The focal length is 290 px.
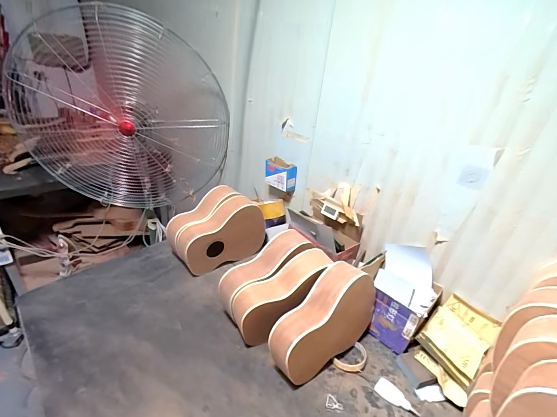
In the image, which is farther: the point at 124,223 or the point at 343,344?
the point at 124,223

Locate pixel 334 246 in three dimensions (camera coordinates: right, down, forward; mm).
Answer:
(160, 107, 812)

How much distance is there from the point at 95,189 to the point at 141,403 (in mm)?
1002

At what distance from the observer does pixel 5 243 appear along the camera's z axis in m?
1.277

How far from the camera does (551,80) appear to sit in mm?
501

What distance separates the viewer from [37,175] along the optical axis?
50.71 inches

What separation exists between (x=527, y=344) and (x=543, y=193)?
321 millimetres

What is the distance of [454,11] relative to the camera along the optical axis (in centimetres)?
55.7

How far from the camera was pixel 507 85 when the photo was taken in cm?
55.2

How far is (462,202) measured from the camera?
65.2cm

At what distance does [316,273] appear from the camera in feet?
2.135

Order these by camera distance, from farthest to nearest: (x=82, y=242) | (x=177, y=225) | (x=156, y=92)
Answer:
(x=82, y=242), (x=156, y=92), (x=177, y=225)

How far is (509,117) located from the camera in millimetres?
549

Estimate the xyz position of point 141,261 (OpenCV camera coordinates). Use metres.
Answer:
(-0.426, 0.166, 0.895)

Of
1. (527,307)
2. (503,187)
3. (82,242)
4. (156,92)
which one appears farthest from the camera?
(82,242)

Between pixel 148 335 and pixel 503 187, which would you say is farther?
pixel 148 335

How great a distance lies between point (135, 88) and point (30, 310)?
75.2 cm

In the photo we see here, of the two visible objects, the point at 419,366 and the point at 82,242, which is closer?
the point at 419,366

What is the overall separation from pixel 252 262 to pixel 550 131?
646mm

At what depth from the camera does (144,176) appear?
1.259 metres

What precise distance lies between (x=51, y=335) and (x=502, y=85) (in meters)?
1.090

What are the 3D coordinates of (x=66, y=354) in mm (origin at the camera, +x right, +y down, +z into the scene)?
(-451, 313, 615)

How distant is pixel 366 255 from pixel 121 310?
684 mm
